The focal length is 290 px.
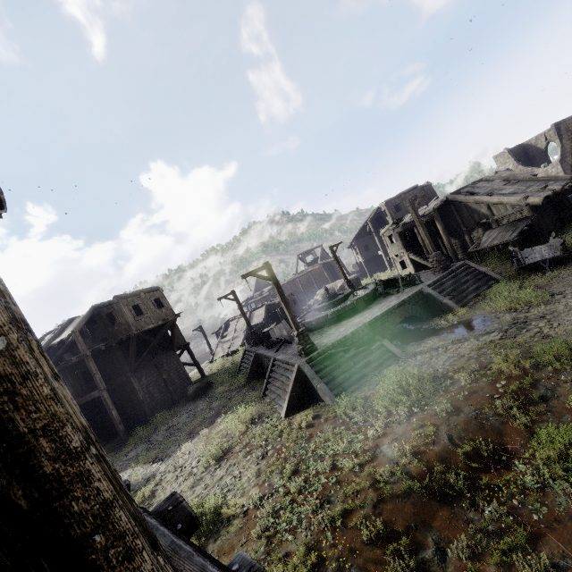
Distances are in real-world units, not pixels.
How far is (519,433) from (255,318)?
30.9 m

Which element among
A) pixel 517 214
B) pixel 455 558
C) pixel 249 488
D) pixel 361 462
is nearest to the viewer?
pixel 455 558

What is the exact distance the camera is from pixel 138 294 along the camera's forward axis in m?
22.9

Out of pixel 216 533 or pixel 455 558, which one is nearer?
pixel 455 558

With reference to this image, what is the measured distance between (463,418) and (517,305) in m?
7.05

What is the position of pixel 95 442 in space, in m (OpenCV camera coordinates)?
(-0.82, 0.67, 1.22)

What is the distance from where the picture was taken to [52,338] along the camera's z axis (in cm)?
2039

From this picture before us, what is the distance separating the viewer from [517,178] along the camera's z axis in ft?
76.7

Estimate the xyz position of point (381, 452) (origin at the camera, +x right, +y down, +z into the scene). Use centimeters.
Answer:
(248, 435, 746)

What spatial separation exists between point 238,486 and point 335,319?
10396 millimetres

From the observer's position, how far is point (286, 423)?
36.5 ft

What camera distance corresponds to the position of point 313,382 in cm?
1185

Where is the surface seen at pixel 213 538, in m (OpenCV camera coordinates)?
(-1.86, 6.44, 7.30)

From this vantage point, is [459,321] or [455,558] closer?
[455,558]

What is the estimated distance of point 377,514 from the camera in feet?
19.3

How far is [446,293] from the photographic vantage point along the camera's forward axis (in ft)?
49.2

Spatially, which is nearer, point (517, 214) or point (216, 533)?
point (216, 533)

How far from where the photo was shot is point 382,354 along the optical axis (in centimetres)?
1267

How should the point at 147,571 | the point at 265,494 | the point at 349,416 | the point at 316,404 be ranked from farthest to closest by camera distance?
the point at 316,404
the point at 349,416
the point at 265,494
the point at 147,571

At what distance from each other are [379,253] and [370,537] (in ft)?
124

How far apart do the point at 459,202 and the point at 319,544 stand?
2549cm

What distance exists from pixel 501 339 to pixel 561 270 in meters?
6.36

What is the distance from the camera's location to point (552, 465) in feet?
18.0
